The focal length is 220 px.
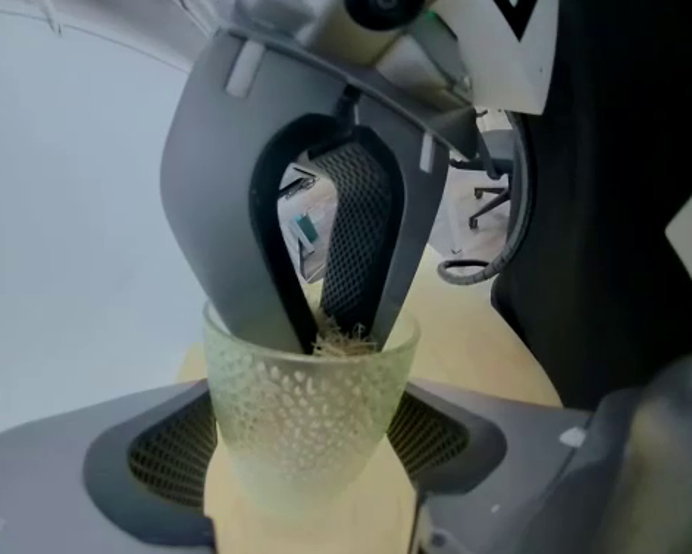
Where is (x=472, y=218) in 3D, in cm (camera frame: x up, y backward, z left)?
(41.9, -154.1, -93.8)

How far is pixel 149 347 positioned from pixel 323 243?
76.87 inches

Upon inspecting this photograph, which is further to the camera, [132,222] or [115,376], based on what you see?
[132,222]

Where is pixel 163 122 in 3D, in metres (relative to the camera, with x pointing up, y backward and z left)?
(0.713, -0.649, 0.786)

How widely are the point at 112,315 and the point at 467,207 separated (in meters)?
2.139

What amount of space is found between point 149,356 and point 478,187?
93.99 inches

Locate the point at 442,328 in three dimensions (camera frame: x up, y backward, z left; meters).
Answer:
(-0.063, -0.270, -0.122)

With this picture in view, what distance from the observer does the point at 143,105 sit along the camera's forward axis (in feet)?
1.778

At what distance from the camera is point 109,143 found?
0.375 metres

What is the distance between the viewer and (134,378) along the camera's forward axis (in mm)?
293

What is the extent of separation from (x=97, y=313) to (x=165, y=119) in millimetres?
948

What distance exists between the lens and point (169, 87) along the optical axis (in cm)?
60.2

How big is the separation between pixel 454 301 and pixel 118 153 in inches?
37.72

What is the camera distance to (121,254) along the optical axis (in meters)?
0.361

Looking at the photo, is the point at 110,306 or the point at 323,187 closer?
the point at 110,306

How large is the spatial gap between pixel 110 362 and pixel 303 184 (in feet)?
3.228

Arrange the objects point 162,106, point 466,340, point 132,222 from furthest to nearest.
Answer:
point 162,106
point 132,222
point 466,340

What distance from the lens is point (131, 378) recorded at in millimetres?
286

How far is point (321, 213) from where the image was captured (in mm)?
2605

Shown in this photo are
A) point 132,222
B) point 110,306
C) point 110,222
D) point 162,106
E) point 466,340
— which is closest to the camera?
point 466,340

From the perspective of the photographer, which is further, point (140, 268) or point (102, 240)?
point (140, 268)

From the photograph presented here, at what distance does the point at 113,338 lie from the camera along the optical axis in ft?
0.925

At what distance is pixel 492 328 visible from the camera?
0.240 meters
